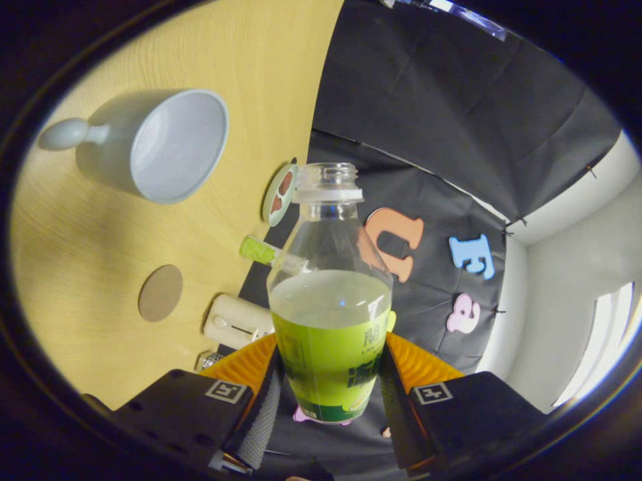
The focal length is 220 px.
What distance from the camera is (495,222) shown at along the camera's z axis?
3.512 feet

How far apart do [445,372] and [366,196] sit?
898mm

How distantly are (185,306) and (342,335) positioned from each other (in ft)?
1.440

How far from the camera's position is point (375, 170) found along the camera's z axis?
0.944m

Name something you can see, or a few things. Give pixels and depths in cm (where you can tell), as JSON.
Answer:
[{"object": "green tube", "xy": [258, 249], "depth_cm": 54.3}, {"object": "pale blue-grey cup", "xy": [167, 146]}, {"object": "wooden table", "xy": [99, 227]}, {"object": "round brown coaster", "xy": [161, 293], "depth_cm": 28.3}, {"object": "clear bottle", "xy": [329, 281]}, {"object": "small round patterned disc", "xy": [279, 193]}]

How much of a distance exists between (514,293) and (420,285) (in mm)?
925

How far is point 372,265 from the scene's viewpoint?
101 mm

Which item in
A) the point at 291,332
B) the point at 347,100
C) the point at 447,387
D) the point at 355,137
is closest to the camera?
the point at 447,387

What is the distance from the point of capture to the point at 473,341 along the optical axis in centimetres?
87.1

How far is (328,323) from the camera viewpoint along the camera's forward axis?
90mm

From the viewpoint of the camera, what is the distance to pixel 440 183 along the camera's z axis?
0.997 m

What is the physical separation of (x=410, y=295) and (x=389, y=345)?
0.865 meters

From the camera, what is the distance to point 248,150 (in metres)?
0.404

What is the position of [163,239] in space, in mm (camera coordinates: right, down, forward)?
(-240, -4, 267)

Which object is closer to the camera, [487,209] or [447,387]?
[447,387]

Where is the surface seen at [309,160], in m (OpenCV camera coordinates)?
(-0.056, -0.414, 0.917)

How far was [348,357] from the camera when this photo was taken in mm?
93

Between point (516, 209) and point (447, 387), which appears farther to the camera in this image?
point (516, 209)
